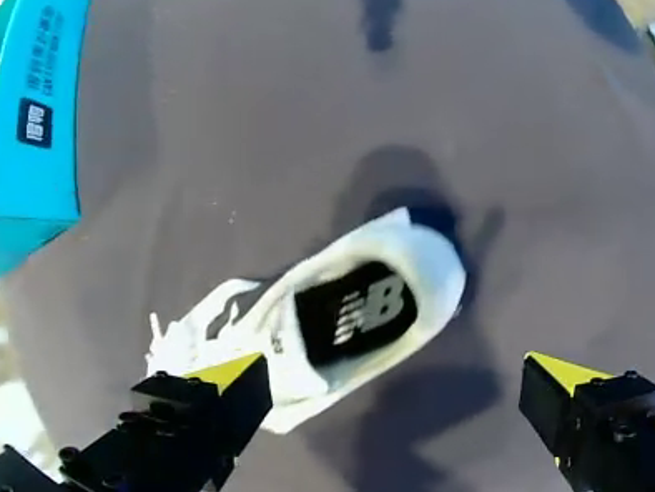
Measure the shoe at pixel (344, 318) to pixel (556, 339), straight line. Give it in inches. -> 7.0
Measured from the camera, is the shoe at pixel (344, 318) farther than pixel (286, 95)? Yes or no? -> No
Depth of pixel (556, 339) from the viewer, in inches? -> 9.5
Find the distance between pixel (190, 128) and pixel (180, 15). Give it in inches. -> 5.8
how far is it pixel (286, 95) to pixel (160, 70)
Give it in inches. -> 6.3
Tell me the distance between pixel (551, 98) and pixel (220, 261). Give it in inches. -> 12.6
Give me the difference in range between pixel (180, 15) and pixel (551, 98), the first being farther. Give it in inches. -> 2.9
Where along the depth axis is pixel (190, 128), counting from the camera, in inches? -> 12.0
